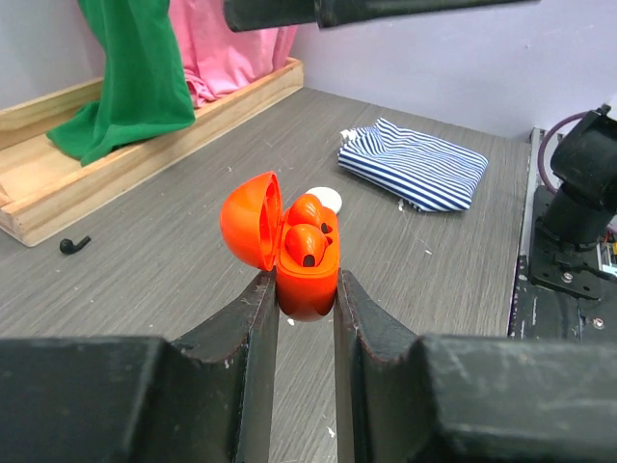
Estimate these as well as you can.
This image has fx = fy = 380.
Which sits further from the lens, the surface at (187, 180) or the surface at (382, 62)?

The surface at (382, 62).

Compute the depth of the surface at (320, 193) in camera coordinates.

19.0 in.

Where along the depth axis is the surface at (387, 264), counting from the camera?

16.6 in.

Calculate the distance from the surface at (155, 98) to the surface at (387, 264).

14.3 in.

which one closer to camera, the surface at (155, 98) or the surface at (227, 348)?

The surface at (227, 348).

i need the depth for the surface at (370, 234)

18.0 in.

